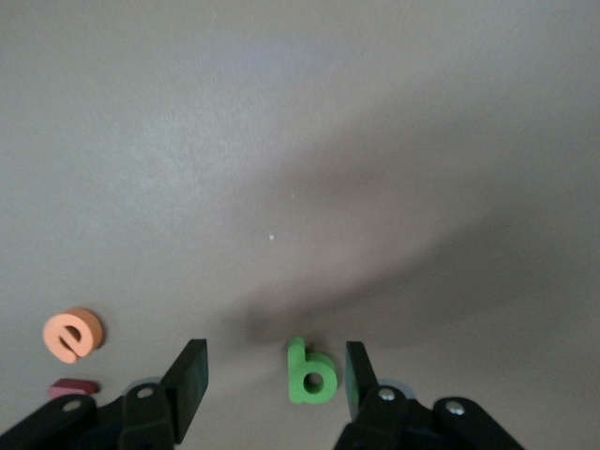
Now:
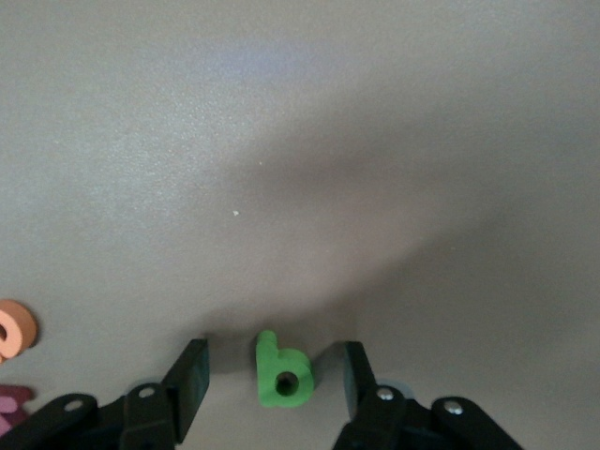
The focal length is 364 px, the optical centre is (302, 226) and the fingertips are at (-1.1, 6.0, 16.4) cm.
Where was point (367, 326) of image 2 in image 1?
[384, 327]
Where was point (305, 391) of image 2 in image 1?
[329, 389]
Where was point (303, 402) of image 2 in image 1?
[328, 399]
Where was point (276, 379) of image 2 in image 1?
[304, 379]
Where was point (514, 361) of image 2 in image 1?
[518, 359]
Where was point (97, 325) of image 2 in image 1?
[152, 330]
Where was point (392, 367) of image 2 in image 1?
[405, 365]
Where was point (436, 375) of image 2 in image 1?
[445, 373]
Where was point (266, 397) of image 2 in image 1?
[296, 394]
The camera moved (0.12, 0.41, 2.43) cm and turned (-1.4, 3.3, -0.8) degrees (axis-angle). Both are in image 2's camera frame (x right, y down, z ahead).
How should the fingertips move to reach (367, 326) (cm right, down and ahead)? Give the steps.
Same point in image 1: (384, 327)
Lens distortion: small
With the camera's turn undone = (384, 327) rotated by (1.4, -3.3, 0.8) degrees = (360, 317)
Shift in y = 317 - 326 = -9 px, too small to triangulate
Depth ~ 15.7 cm
Right of the camera = (x - centre x) * depth / focal length = (367 - 302) * 15.7 / 364 = 2.8 cm
Down from the camera = (y - centre y) * depth / focal length = (326 - 226) * 15.7 / 364 = 4.3 cm
Offset = (right, down, depth) - fingertips = (2.8, 4.3, 15.7) - (-1.1, 6.0, 16.4) = (3.9, -1.7, -0.7) cm
If I closed now, would that point be between the fingertips? maybe
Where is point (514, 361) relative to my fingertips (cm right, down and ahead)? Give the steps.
Same point in image 1: (518, 359)
Lens distortion: small
With the camera's turn undone = (518, 359) rotated by (1.4, -3.3, 0.8) degrees = (487, 348)
Shift in x = 487 - 514 = -27 px
Pixels from centre = 487 - 302 = 185 px
Depth = (focal length * move right - pixels from centre * move ahead) / shift = (364 * 0.12 - 185 * 2.43) / (-27) = (43.68 - 449.55) / (-27) = -405.87 / (-27) = 15.0 cm
Right of the camera = (x - centre x) * depth / focal length = (514 - 302) * 15.0 / 364 = 8.7 cm
Down from the camera = (y - centre y) * depth / focal length = (361 - 226) * 15.0 / 364 = 5.6 cm
Offset = (right, down, depth) - fingertips = (8.7, 5.6, 15.0) - (-1.1, 6.0, 16.4) = (9.8, -0.4, -1.4) cm
If I closed now, would that point be between the fingertips? no
